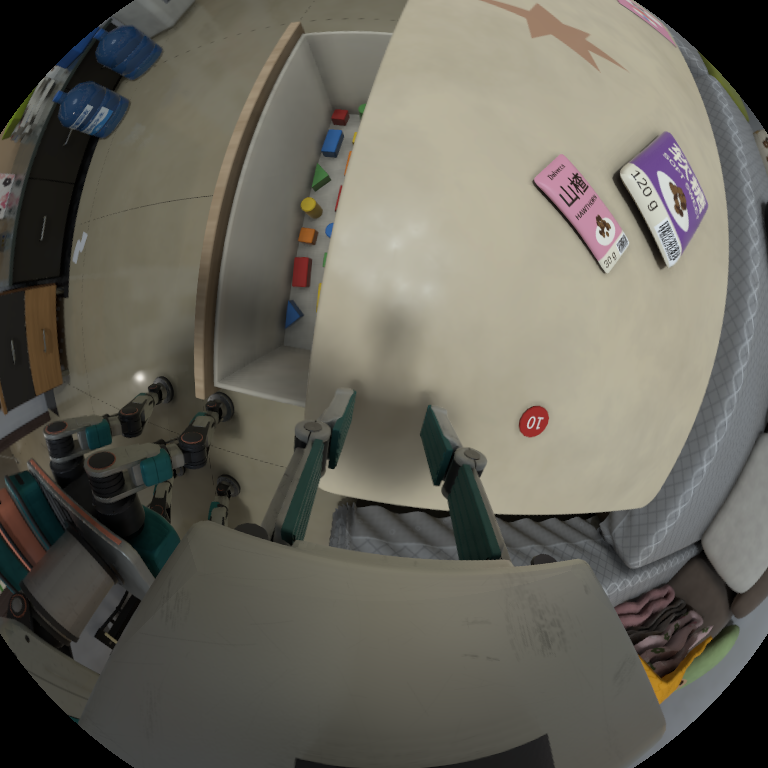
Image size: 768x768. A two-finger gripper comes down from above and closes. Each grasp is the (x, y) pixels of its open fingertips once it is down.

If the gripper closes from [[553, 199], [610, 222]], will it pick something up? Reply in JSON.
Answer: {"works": false, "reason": "too_narrow"}

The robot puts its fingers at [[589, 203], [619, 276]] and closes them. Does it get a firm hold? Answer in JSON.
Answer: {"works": false, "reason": "finger_hits_object"}

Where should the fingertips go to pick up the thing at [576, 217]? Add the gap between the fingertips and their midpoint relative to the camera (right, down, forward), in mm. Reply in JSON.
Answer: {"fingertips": [[567, 234], [601, 193]], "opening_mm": 78, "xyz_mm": [197, -167, 181]}

